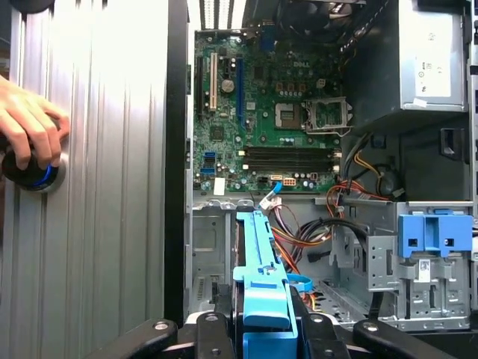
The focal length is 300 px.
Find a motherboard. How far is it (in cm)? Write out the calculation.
Location: (271, 108)
Edge pixels: (269, 187), (273, 42)
Span in pixels = √((273 - 269)² + (187 - 42)²) = 145 px
Physical span ≈ 22.7 cm
Distance from the camera = focal length · physical span / span in pixels = 300 · 22.7 / 145 = 47.0 cm
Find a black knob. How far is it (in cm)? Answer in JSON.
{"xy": [33, 179], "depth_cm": 41.5}
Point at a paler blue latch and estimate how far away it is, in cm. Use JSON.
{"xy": [271, 336], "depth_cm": 10.7}
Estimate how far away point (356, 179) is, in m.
0.479
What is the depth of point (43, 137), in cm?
38.8
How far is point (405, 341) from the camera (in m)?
0.097
